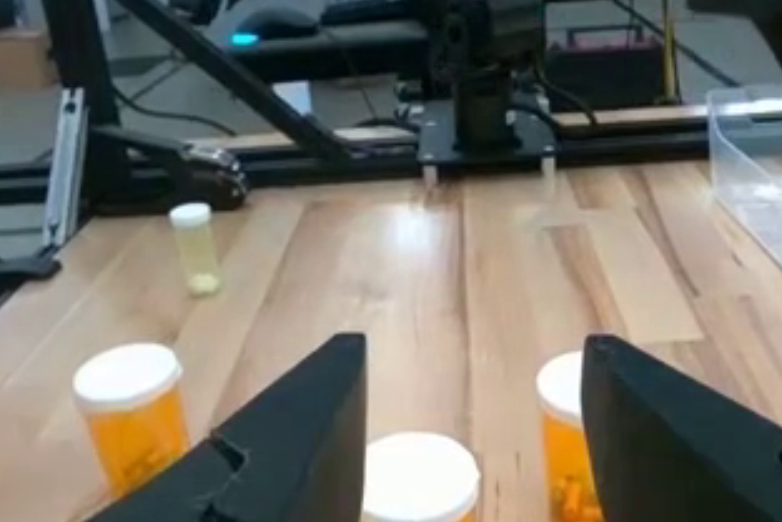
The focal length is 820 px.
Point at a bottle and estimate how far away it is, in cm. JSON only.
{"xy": [194, 217], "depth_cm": 56.0}
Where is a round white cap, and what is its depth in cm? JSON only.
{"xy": [560, 372], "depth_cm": 31.5}
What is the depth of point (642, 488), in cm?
8.5
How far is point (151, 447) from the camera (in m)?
0.34
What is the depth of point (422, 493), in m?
0.26
